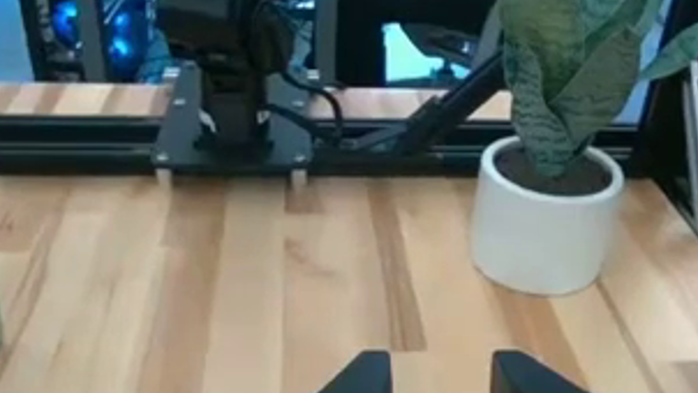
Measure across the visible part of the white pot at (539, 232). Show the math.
Actual size ≈ 9.2 cm
Edges: (474, 208), (613, 229)
Apparent size = √((613 - 474)² + (229 - 208)²) = 141 px
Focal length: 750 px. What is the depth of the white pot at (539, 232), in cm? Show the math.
Distance from the camera = focal length × actual size / apparent size = 750 × 9.2 / 141 = 48.9 cm
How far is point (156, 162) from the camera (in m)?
0.580
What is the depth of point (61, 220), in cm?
54.6
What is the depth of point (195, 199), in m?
0.581
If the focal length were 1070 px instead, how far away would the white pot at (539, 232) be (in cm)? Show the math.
Distance from the camera = focal length × actual size / apparent size = 1070 × 9.2 / 141 = 69.8 cm
